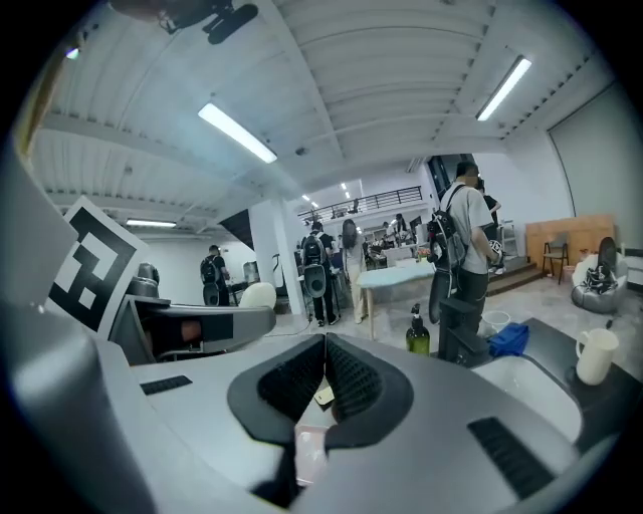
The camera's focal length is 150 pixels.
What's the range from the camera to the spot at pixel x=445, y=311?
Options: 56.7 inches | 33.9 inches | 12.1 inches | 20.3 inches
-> 12.1 inches
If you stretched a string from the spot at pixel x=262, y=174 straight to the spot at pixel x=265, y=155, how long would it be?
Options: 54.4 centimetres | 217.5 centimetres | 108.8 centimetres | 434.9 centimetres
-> 108.8 centimetres
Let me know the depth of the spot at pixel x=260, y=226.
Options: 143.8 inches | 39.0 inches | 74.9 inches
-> 143.8 inches
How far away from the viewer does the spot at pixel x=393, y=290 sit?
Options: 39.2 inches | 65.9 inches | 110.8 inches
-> 110.8 inches
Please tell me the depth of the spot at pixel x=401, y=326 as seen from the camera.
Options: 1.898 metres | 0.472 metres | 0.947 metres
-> 1.898 metres
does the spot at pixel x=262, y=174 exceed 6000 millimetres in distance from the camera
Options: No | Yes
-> No
